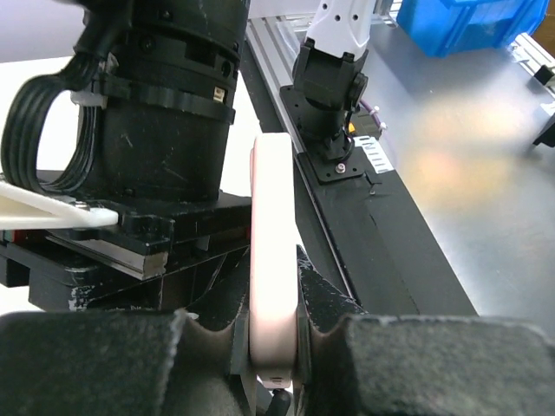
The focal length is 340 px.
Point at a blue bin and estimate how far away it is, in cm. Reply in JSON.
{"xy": [444, 26], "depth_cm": 59.5}
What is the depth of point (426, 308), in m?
0.388
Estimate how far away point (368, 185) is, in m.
0.472
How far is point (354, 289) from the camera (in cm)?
39.5
